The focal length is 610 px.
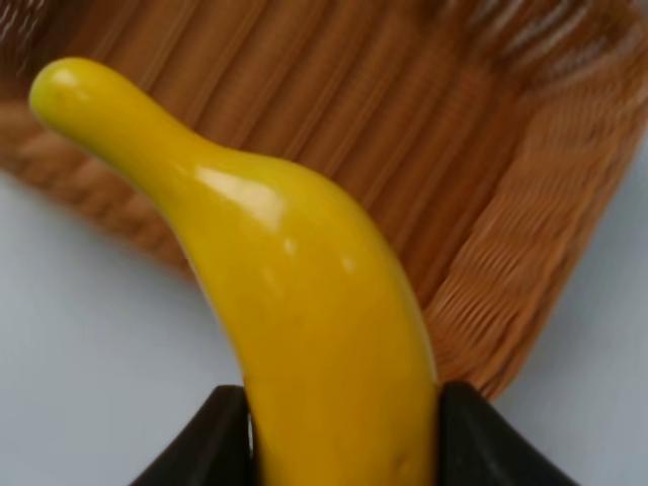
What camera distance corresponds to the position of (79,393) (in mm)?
323

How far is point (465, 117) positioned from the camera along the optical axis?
1.134ft

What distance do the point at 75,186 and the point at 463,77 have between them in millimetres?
211

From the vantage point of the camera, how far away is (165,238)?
0.27 meters

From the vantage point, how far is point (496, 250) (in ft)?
1.03

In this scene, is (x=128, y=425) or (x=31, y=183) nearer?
(x=31, y=183)

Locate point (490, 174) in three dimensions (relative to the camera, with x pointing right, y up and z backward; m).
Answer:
(0.092, 0.039, -0.346)

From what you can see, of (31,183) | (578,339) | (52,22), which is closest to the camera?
(31,183)

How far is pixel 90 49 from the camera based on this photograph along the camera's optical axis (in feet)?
1.02

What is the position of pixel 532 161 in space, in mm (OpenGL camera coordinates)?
(110, 45, -332)

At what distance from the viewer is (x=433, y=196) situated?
340mm

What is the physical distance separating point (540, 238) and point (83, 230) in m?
0.23

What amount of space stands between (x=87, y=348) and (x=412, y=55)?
234 millimetres

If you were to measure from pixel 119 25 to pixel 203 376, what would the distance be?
186mm

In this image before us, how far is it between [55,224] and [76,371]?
3.03 inches

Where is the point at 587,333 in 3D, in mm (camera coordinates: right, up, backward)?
(159, -54, -378)

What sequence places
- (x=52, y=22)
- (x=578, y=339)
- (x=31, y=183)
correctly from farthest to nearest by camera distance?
(x=578, y=339)
(x=52, y=22)
(x=31, y=183)

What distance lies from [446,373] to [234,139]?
0.521 ft

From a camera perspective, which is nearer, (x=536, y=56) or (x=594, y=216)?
(x=594, y=216)

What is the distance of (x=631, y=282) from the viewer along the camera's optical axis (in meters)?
0.38

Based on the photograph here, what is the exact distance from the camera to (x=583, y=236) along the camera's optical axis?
0.904 ft

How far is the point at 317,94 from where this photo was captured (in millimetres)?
331

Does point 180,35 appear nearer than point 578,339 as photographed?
Yes
